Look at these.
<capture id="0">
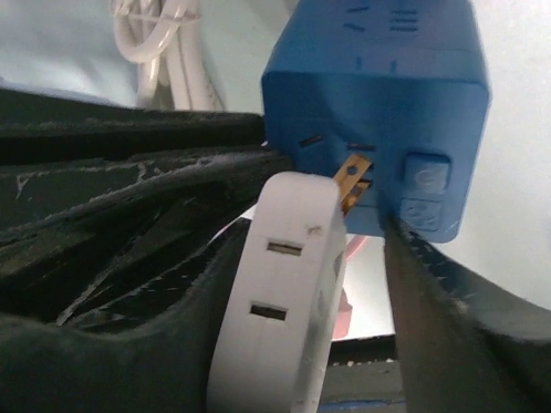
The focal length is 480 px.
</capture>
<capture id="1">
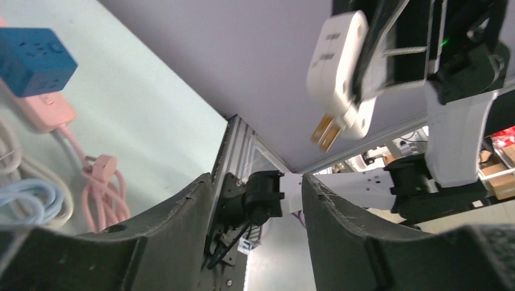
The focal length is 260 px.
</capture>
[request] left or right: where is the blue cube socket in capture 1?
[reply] Left
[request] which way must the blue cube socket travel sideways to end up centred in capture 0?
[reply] Left
